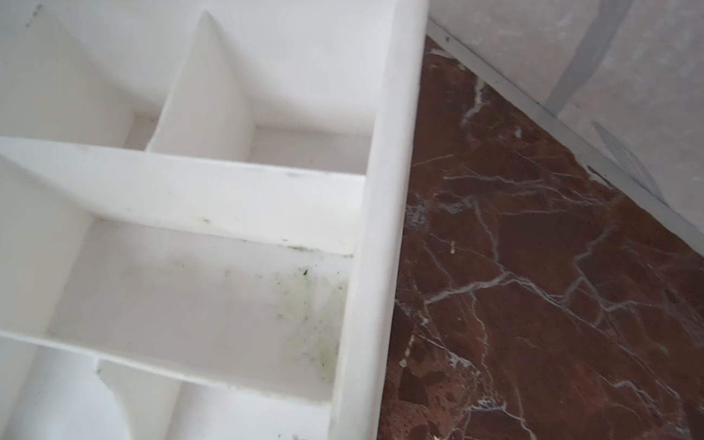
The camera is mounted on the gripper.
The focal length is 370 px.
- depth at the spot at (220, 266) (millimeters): 149
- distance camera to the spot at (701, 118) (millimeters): 322
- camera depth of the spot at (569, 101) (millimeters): 409
